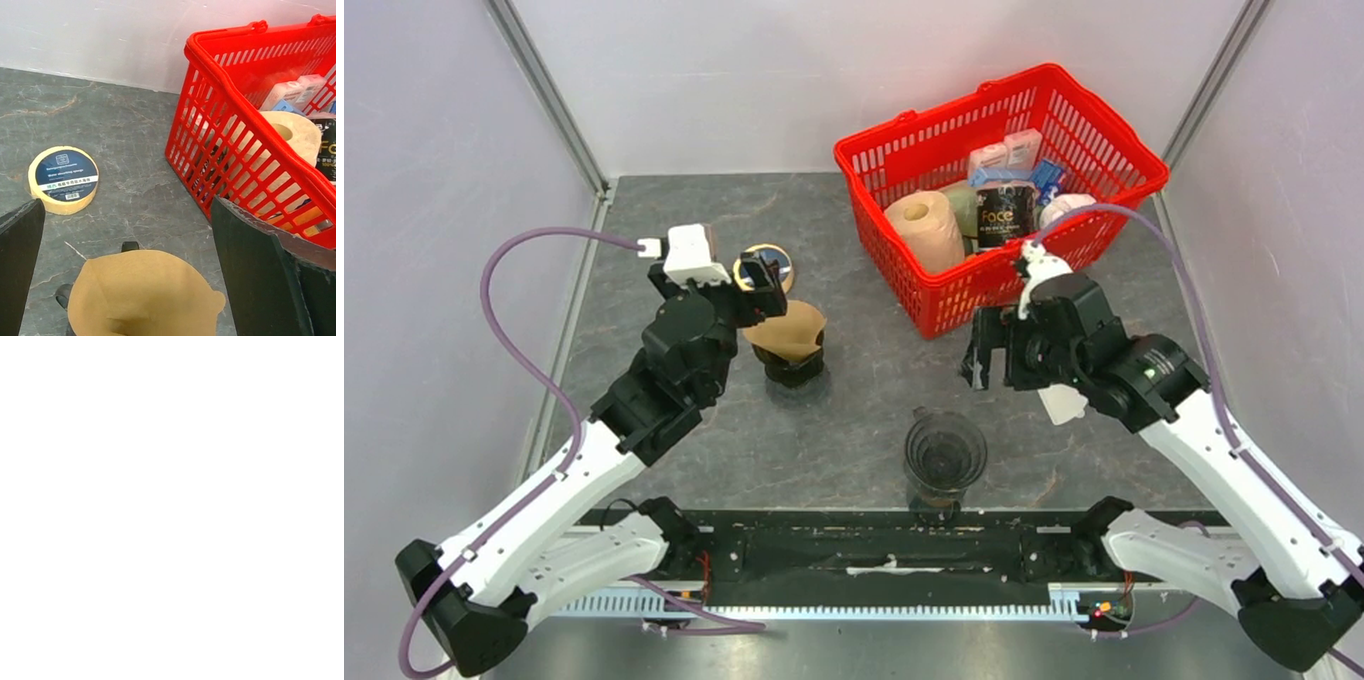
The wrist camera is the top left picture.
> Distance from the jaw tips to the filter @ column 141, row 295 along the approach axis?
0.5 cm
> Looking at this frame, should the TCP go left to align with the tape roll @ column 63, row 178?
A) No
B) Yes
B
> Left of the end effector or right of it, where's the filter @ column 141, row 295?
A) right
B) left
A
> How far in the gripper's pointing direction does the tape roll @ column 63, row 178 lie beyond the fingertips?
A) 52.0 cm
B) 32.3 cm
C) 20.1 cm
C
